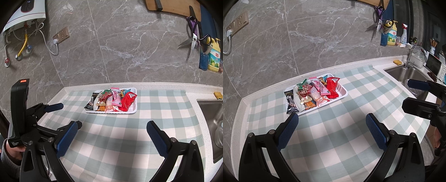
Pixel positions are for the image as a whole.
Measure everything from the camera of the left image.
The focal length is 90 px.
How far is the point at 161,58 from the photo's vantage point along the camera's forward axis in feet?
1.20

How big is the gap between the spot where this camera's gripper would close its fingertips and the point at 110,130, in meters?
0.24

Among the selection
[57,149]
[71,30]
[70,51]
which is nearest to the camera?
[57,149]

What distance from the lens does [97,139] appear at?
32.3cm

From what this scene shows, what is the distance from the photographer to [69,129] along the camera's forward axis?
8.3 cm

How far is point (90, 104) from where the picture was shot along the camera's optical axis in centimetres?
45.8

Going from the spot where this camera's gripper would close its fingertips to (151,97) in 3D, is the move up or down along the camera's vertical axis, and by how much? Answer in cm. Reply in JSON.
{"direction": "up", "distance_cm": 3.2}

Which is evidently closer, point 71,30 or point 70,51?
point 71,30

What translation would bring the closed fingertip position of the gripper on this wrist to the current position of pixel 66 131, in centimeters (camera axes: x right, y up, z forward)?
(-5.0, -0.1, -5.1)

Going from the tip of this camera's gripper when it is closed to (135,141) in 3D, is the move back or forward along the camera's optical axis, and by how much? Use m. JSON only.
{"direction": "forward", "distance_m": 0.152}

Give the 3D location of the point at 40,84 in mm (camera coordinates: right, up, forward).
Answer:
(-552, 94, 488)

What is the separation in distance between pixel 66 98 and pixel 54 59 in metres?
0.35

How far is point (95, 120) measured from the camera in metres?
0.41

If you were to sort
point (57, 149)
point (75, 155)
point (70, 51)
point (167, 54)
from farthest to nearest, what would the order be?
point (70, 51) → point (167, 54) → point (75, 155) → point (57, 149)

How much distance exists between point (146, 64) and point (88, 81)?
0.41 meters

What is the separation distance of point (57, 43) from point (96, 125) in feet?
2.06

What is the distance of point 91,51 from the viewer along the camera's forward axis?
45.1cm

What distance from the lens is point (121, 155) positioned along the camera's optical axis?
0.25 m

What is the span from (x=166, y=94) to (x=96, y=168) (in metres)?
0.50

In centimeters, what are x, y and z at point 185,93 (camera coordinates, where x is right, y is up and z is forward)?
(45.9, 2.0, 39.2)

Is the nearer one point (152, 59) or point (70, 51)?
point (152, 59)

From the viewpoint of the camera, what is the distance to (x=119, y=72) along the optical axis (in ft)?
1.62

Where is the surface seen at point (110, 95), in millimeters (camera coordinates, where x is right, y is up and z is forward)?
(-5, 10, 459)

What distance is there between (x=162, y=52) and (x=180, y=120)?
34.1 cm

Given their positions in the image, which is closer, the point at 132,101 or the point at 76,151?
the point at 76,151

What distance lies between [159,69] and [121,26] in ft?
1.02

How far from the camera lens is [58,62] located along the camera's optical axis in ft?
1.86
